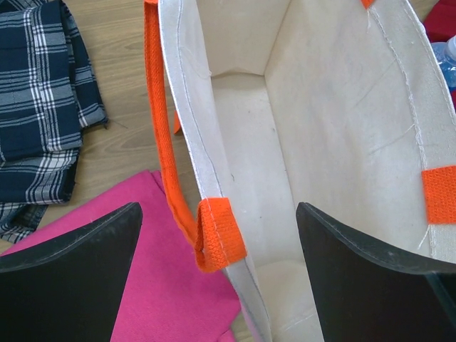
Query: Which direction, left or right, aligns the end effector with the magenta cloth at x=173, y=303?
Result: Left.
